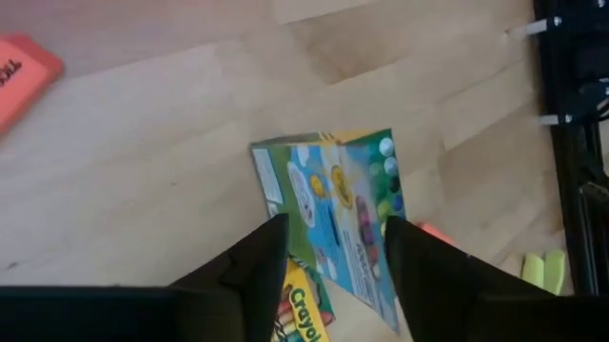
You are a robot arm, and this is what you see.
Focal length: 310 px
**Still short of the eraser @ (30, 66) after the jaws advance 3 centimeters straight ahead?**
Yes.

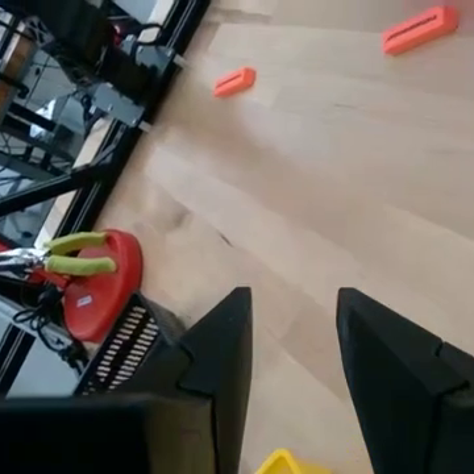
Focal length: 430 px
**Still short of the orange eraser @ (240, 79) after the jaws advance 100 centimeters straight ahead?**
No.

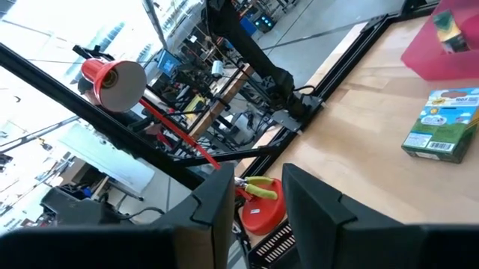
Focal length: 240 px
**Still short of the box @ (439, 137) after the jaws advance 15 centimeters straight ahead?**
Yes.

